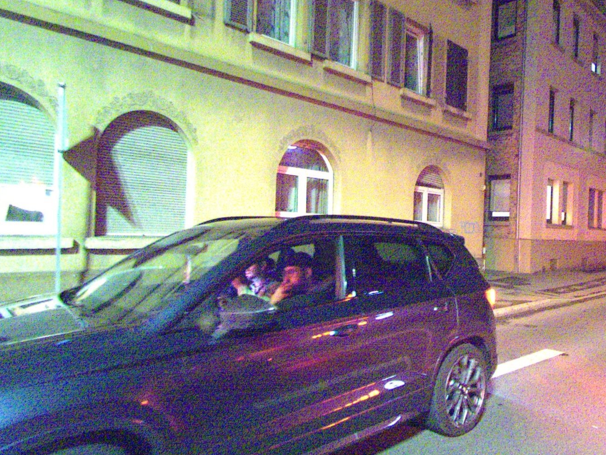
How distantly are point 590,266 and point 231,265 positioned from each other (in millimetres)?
18180

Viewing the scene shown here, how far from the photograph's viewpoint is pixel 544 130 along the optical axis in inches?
594

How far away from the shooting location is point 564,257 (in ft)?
53.4

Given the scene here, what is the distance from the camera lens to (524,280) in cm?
1278

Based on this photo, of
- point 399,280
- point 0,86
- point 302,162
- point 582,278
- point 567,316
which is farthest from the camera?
point 582,278

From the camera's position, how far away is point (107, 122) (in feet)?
22.2

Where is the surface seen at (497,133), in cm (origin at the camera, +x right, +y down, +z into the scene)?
(691, -323, 1586)

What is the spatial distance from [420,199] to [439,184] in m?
0.65

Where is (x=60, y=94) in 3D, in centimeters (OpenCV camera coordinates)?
(-293, -155, 600)

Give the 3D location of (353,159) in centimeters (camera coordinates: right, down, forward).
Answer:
(109, -137, 971)

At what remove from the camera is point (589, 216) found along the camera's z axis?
59.0 feet

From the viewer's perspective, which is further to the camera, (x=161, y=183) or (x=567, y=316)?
(x=567, y=316)

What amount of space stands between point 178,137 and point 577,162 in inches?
619

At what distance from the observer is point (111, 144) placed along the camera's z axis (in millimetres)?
7009

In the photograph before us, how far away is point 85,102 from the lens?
6.60 m

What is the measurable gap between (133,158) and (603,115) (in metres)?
19.5

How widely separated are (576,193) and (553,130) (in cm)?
319

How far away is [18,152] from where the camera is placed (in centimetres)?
634

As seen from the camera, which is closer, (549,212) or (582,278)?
(582,278)

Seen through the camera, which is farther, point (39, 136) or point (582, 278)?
point (582, 278)

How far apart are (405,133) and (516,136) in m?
6.80

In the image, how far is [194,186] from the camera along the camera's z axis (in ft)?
24.9

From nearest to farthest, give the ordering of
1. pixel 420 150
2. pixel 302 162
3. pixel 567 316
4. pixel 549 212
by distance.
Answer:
1. pixel 567 316
2. pixel 302 162
3. pixel 420 150
4. pixel 549 212
